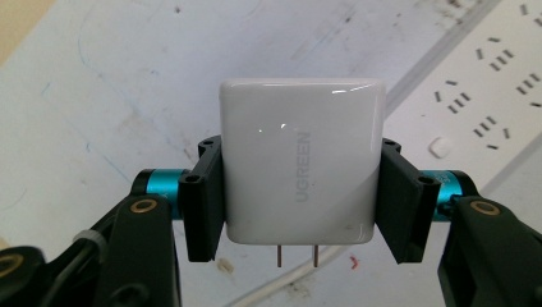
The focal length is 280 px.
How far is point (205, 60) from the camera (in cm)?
24.5
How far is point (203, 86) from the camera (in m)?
0.25
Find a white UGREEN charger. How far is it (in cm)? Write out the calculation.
Location: (302, 124)
Edge pixels: (302, 79), (302, 244)
Span in pixels = 244 - 79 = 165 px
Physical span: about 5.5 cm
Depth = focal length * physical span / span in pixels = 280 * 5.5 / 165 = 9.3 cm
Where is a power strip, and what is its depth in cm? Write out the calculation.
Location: (465, 122)
Edge pixels: (449, 55), (534, 138)
Span in pixels = sqrt((534 - 449)^2 + (138 - 55)^2) = 119 px
Physical span: about 8.5 cm
Depth = focal length * physical span / span in pixels = 280 * 8.5 / 119 = 20.0 cm
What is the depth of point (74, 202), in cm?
25.6
